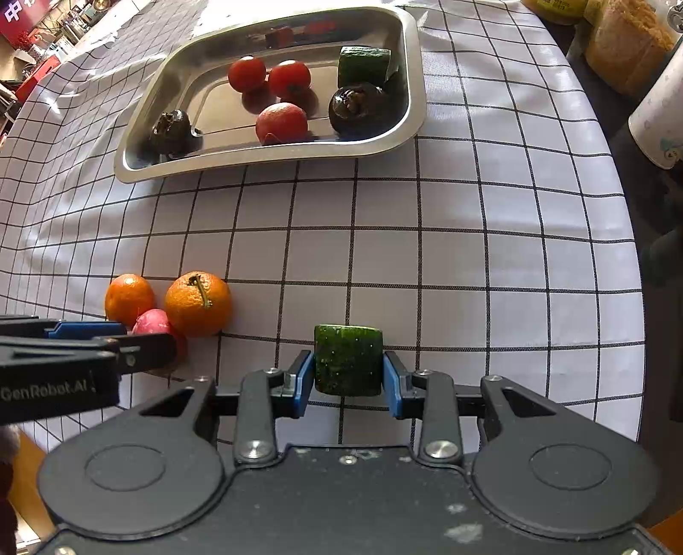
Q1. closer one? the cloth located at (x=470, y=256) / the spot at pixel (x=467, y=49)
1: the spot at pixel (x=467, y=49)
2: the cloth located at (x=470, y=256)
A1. 2

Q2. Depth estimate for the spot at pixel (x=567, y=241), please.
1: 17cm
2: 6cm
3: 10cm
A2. 1

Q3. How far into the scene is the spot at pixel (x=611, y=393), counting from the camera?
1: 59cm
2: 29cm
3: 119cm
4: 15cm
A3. 4

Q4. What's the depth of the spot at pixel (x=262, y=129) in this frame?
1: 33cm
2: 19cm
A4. 2

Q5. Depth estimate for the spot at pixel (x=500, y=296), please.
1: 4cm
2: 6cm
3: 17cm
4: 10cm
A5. 3

